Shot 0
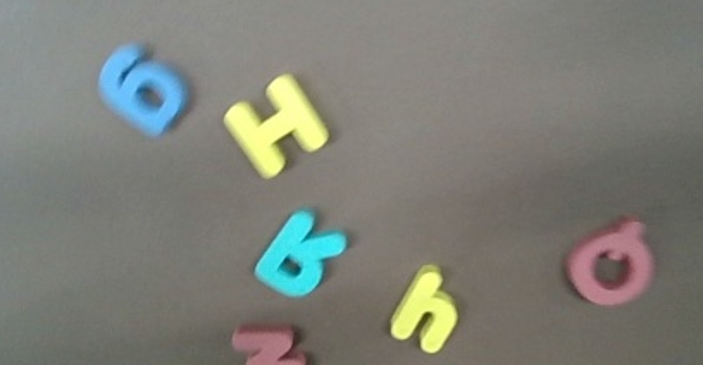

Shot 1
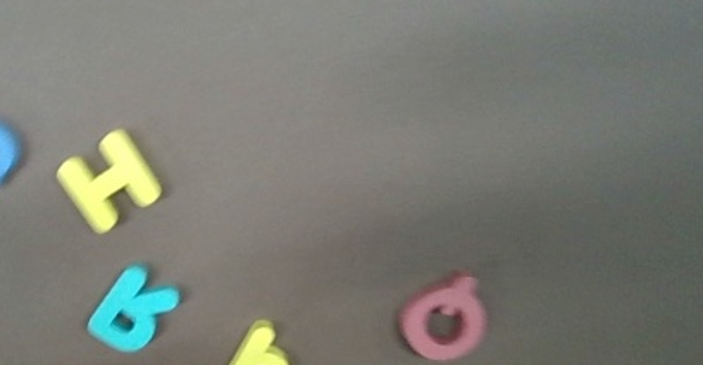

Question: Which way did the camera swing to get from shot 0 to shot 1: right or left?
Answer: right

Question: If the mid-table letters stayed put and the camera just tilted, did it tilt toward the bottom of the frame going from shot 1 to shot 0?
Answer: yes

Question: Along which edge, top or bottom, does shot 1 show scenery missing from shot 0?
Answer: top

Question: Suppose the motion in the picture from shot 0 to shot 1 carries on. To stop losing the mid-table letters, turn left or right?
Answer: left

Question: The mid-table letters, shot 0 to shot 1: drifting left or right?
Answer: left

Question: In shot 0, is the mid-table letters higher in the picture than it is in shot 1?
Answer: yes

